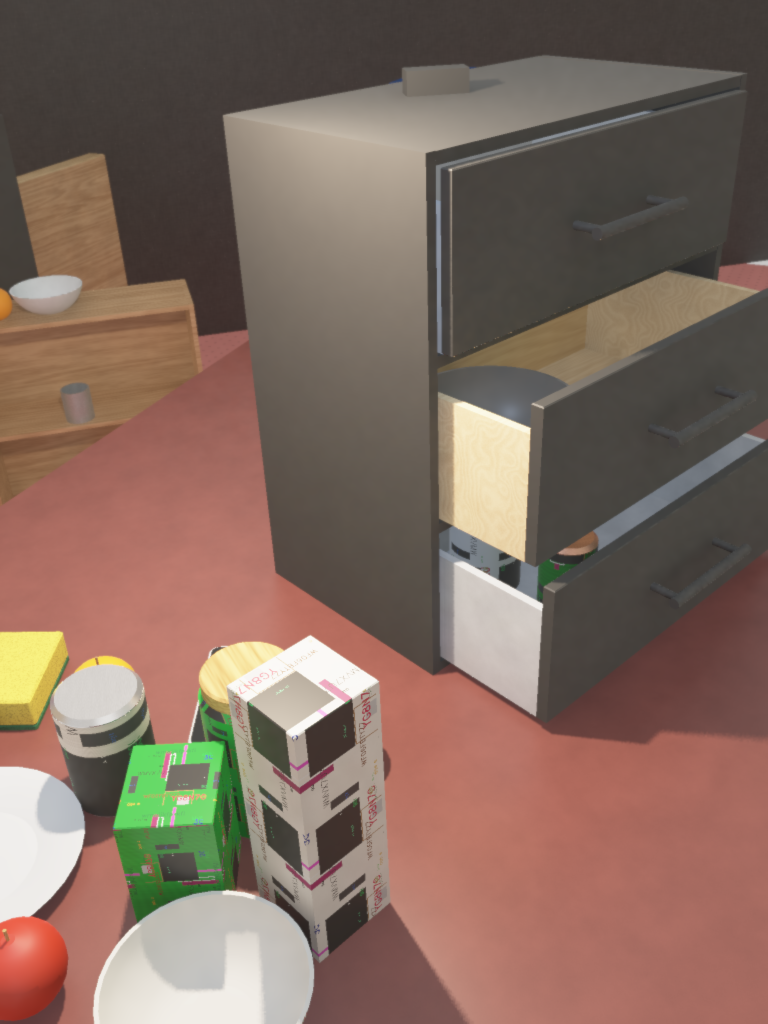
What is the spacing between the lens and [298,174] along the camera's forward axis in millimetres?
827

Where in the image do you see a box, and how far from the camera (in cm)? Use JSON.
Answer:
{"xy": [177, 824], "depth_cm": 67.8}

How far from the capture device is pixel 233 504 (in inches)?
49.70

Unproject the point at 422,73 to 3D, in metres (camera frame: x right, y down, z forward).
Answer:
(0.035, -0.403, 0.913)

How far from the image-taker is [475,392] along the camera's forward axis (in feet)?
3.352

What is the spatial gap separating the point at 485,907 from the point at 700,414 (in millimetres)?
480

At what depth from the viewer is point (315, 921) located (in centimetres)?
68.6

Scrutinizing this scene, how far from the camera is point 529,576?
108.2 cm

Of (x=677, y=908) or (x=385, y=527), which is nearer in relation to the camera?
(x=677, y=908)

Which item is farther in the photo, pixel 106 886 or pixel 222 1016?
pixel 106 886

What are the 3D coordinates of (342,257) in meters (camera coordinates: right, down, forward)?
(-0.035, -0.212, 0.827)

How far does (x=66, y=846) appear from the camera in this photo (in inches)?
31.16

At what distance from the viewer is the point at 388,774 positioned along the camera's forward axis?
862 millimetres

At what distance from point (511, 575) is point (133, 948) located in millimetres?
523

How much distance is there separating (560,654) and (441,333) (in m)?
0.295

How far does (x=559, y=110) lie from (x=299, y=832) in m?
0.613

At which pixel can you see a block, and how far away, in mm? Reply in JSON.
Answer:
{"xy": [435, 80], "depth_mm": 918}

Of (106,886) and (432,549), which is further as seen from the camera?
(432,549)

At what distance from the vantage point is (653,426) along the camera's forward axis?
33.98 inches
